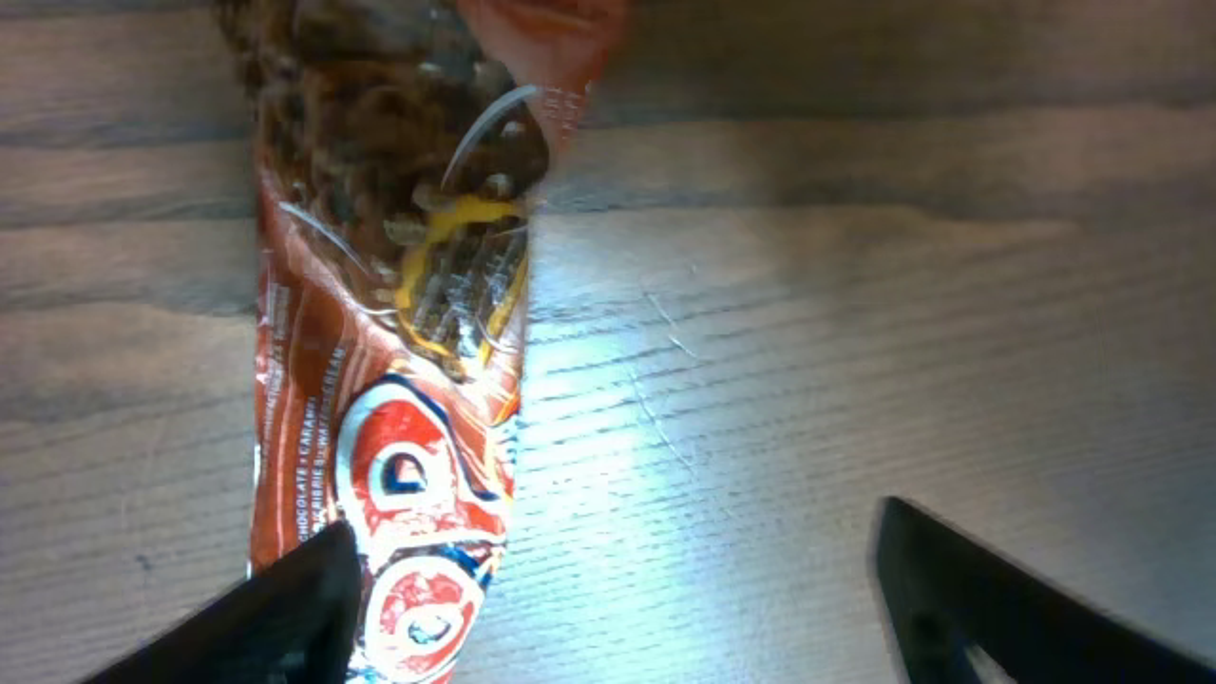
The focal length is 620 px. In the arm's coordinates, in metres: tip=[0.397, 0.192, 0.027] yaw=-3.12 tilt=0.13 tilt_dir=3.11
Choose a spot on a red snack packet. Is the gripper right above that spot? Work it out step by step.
Red snack packet: pixel (420, 94)
Spot straight below the gripper: (579, 433)
Error right in the picture ≈ -0.021 m
Error up in the picture ≈ 0.067 m
Picture right, in the arm's axes = (cos(yaw), sin(yaw)) = (cos(-3.12), sin(-3.12)) = (-1.000, -0.022)
Picture up, in the arm's axes = (-sin(yaw), cos(yaw)) = (0.022, -1.000)
Move = error right · picture right + error up · picture up = -0.021 · (-1.000, -0.022) + 0.067 · (0.022, -1.000) = (0.022, -0.067) m
Target = tip + move = (0.397, 0.192) + (0.022, -0.067) = (0.419, 0.125) m
Distance to move = √(0.022² + (-0.067)²) = 0.071 m
Lined up (within 0.02 m)? 0.071 ≥ 0.02, so no
